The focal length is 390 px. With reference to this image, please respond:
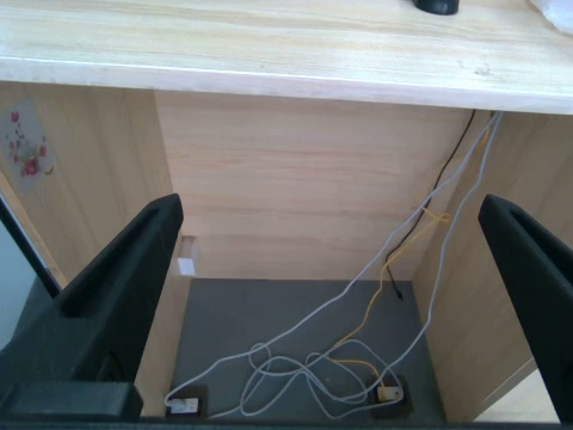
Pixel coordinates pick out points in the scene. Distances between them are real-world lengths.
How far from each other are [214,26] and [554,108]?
30.0cm

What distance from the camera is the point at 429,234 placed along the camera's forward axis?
1161 millimetres

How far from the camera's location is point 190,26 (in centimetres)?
36.8

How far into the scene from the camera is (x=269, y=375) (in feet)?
3.648

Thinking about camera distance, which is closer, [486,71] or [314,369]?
[486,71]

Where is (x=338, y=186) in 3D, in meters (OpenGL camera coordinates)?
(0.136, 0.070, -1.039)

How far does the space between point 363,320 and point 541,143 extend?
0.708 m

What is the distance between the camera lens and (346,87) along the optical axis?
314 millimetres

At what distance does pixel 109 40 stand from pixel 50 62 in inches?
2.04

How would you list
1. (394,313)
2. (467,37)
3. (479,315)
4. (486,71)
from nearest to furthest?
(486,71) → (467,37) → (479,315) → (394,313)

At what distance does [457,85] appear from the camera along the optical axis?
1.043 ft

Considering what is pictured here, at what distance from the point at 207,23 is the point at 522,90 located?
27.9 centimetres

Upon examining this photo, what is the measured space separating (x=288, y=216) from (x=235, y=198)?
0.154 m

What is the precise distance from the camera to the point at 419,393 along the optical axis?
1.101m

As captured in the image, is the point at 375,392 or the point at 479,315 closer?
the point at 479,315

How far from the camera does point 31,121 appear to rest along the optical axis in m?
0.442

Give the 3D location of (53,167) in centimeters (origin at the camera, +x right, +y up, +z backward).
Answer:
(-27.1, 5.4, -48.8)

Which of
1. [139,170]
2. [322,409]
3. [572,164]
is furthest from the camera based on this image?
[322,409]

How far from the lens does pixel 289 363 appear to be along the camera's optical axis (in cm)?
113.0

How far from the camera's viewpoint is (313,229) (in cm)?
115.4

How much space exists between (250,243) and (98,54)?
35.28 inches

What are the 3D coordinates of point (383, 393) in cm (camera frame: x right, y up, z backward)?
(26.8, -48.9, -108.8)
